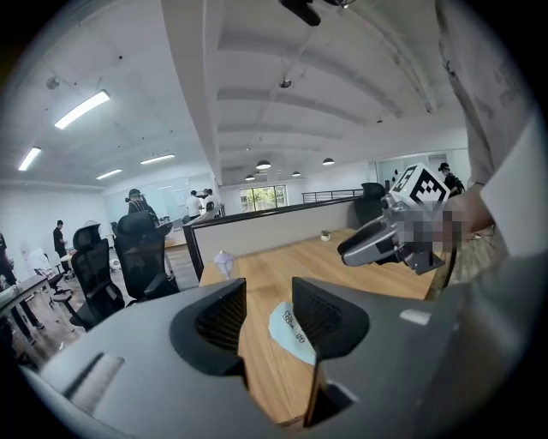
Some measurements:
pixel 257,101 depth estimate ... 2.87 m.
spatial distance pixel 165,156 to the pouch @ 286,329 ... 5.22 m.
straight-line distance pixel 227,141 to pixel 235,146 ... 0.59 m.
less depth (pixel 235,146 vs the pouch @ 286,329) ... The pouch @ 286,329.
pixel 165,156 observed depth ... 3.35 m.
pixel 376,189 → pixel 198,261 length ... 1.75 m.
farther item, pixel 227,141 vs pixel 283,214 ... Pixel 227,141.
